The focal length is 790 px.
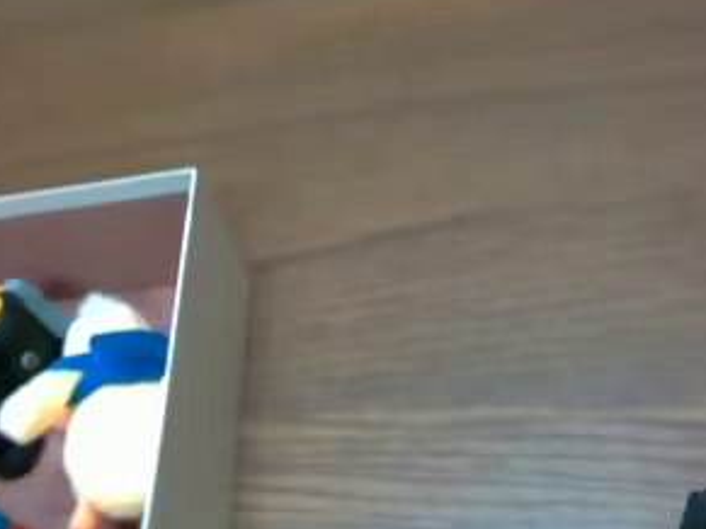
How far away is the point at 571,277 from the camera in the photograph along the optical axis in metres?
0.406

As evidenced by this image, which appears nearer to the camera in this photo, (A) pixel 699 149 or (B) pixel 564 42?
(A) pixel 699 149

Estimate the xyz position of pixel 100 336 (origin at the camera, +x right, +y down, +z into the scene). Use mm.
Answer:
(-123, 35, 375)

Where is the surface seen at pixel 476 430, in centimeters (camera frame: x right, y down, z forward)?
(5.6, 7.6, 36.9)

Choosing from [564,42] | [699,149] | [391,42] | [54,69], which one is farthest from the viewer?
[54,69]

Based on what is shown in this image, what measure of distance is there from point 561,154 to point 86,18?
41.4cm

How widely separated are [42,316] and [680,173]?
13.74 inches

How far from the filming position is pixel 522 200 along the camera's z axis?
1.448 feet

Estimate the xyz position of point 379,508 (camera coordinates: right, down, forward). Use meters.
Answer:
(0.011, 0.109, 0.356)

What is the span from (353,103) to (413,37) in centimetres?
7.2

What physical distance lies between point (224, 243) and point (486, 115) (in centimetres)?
18.5

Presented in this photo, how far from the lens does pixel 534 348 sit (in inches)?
15.26

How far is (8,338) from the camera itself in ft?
1.256

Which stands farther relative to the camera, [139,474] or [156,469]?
[139,474]

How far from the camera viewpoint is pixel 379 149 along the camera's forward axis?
1.592 ft

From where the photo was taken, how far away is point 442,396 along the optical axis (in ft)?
1.253

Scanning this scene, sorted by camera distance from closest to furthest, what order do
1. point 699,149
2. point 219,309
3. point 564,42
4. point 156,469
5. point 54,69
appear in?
point 156,469
point 219,309
point 699,149
point 564,42
point 54,69

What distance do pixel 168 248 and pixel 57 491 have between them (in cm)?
13.8

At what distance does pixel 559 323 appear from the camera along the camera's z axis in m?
0.393

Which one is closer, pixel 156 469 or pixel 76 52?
pixel 156 469

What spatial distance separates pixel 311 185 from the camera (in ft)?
1.569

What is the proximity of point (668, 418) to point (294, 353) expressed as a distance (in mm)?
178

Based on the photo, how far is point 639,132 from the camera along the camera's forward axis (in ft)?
1.487
